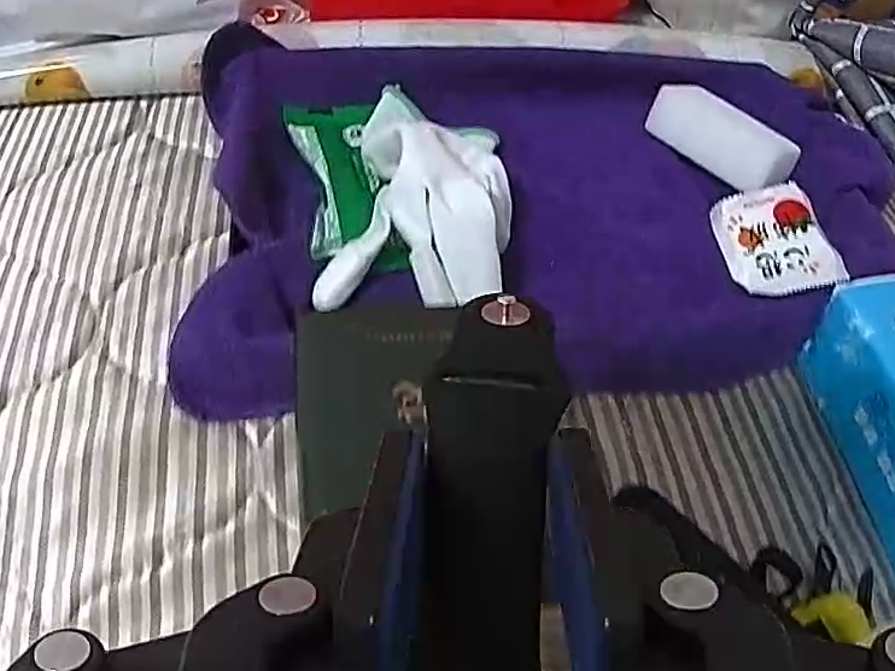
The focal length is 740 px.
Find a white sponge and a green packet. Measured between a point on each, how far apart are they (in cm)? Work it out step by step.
White sponge: pixel (719, 133), depth ≈ 39.5 cm
Green packet: pixel (333, 163), depth ≈ 36.6 cm
Gap in the image plane ≈ 20.8 cm
Depth gap = 39.5 - 36.6 = 2.9 cm
Total distance = sqrt(gap in the image plane^2 + depth gap^2) = sqrt(20.8^2 + 2.9^2) = 21.0 cm
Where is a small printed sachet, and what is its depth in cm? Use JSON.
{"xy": [779, 248], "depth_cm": 36.0}
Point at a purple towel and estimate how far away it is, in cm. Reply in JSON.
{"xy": [616, 211], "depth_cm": 38.4}
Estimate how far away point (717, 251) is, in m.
0.370
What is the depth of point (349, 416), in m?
0.220
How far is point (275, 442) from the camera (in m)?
0.279
